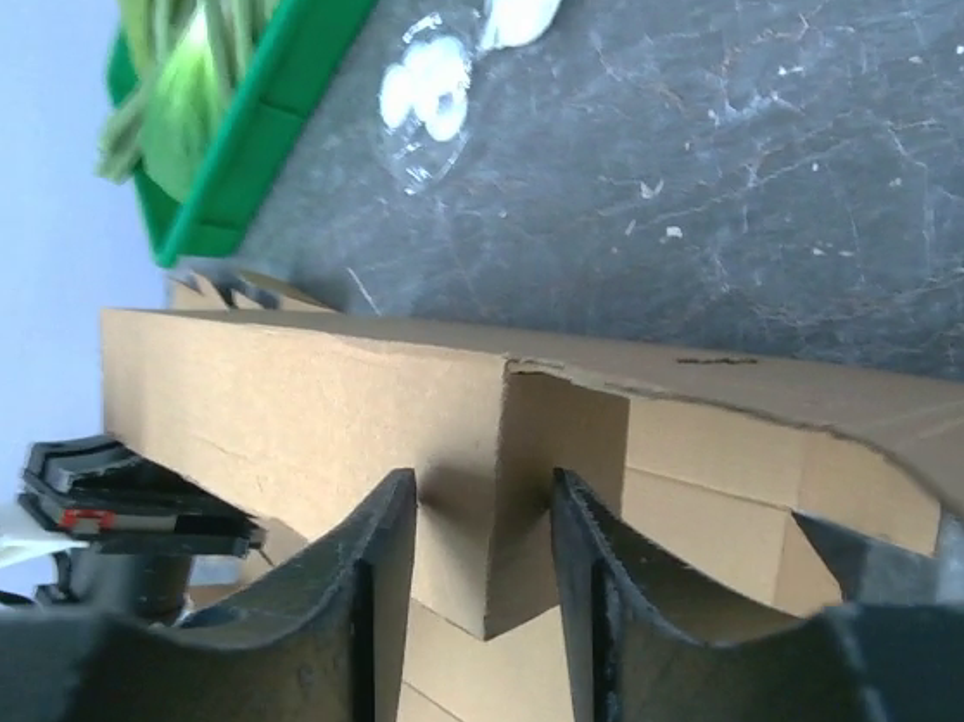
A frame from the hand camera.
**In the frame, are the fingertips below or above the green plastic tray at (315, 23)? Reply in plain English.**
The fingertips appear below the green plastic tray at (315, 23) in the frame.

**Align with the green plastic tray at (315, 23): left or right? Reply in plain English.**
Horizontally, the green plastic tray is offset from the gripper to the left.

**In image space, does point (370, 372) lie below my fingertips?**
No.

